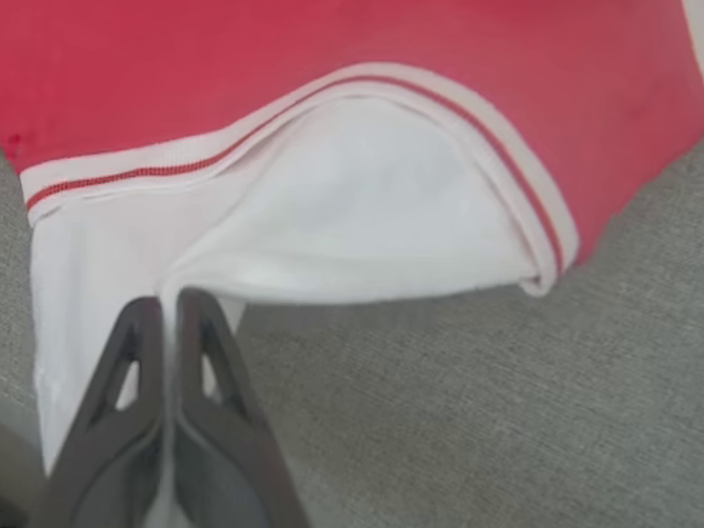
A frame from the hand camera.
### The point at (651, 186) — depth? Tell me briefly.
Its depth is about 22.7 cm.

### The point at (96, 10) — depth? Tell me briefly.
Its depth is about 23.2 cm.

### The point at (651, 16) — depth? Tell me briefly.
Its depth is about 20.7 cm.

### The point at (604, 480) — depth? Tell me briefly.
Its depth is about 21.7 cm.

